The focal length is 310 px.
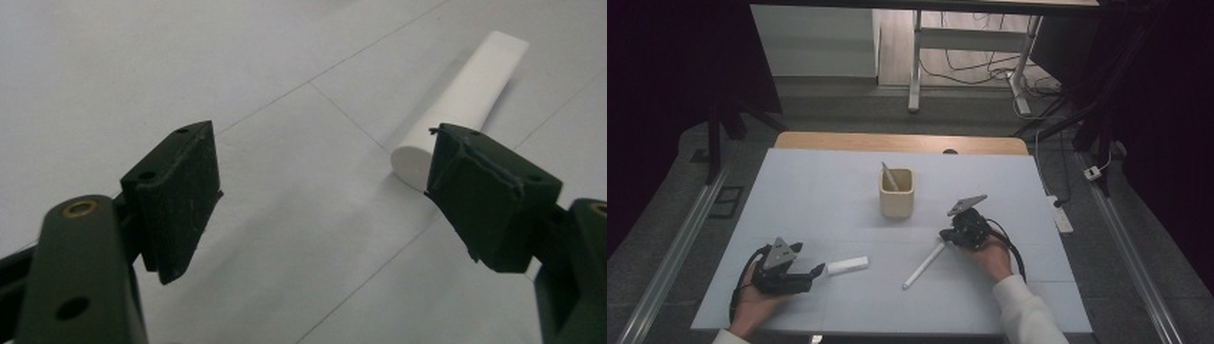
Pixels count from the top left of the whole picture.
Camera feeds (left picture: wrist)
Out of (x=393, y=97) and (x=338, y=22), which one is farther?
(x=338, y=22)

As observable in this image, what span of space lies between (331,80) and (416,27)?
0.068m

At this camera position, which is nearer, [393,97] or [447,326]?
[447,326]

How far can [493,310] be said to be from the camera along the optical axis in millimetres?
107

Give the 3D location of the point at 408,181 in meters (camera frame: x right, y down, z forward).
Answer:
(0.044, 0.004, 0.130)

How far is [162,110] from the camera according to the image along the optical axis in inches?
6.25

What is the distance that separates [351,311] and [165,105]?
0.132 meters

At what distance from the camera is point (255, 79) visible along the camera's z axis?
0.551ft

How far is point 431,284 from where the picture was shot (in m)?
0.112

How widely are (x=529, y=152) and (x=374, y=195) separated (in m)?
0.074

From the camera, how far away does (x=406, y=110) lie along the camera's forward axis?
15.3cm

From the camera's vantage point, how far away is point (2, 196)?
5.38 inches

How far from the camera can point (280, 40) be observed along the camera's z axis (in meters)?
0.183

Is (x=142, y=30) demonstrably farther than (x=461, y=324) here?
Yes

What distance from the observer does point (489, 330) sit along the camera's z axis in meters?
0.104

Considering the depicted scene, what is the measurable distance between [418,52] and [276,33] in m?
0.083

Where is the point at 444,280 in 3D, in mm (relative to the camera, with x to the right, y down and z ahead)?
(51, 39, 113)
